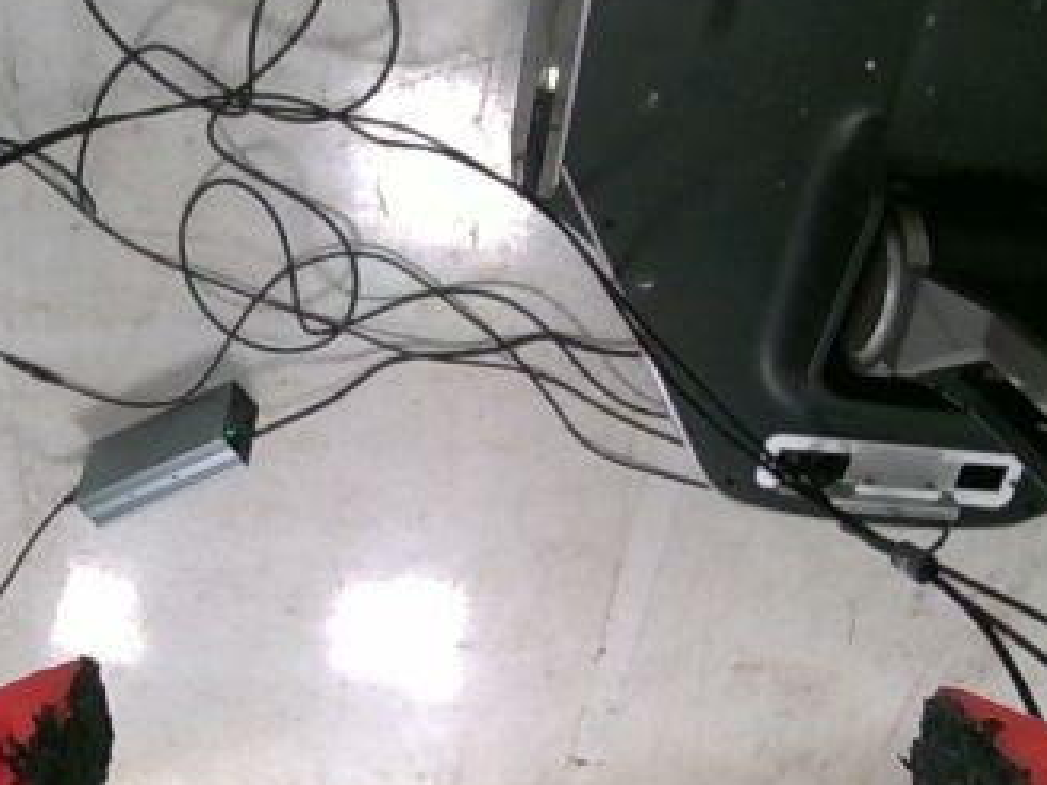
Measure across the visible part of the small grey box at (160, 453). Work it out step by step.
True size ≈ 21.5 cm
Edges: (77, 488), (257, 414)
Size in pixels = sqrt((257 - 77)^2 + (488 - 414)^2) = 195 px
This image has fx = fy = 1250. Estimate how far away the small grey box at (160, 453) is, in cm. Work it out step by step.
Depth = focal length * true size / size in pixels = 1250 * 21.5 / 195 = 137.8 cm
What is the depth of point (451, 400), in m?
1.399
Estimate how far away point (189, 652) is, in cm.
170.2
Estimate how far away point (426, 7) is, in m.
1.105
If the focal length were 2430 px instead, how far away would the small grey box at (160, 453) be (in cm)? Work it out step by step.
Depth = focal length * true size / size in pixels = 2430 * 21.5 / 195 = 267.9 cm
